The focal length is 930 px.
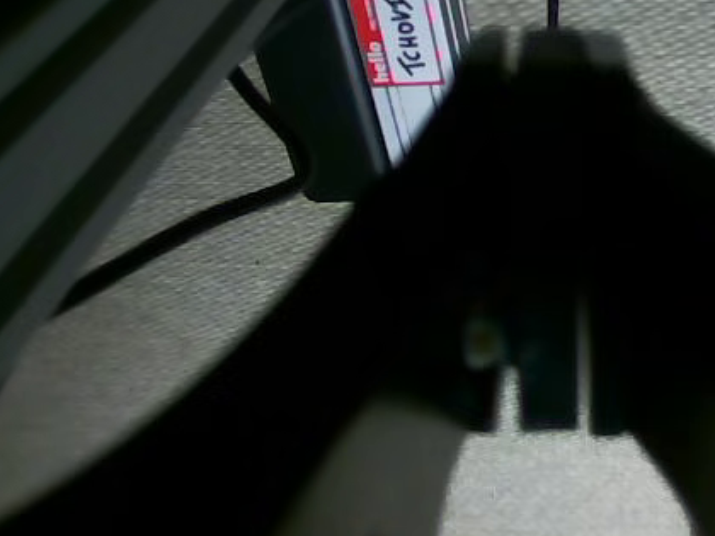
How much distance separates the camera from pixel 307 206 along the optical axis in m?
0.768

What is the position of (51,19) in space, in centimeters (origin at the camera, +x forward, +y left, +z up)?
(23.2, 6.9, 5.8)

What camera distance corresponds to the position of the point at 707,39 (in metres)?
0.571

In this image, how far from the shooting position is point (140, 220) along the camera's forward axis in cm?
83.7

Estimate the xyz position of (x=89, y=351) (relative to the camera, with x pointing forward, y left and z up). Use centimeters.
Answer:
(96.1, 23.8, -7.2)

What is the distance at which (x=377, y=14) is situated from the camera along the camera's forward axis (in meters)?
0.562

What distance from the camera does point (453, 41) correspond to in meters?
0.569

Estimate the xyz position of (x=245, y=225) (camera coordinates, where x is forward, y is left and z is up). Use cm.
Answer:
(79.9, 8.5, 3.7)

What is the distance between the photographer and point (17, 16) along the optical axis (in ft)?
0.744

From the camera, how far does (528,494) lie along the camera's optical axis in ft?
3.115

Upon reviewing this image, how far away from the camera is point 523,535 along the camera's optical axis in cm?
99.4

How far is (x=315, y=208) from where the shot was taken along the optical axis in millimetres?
767
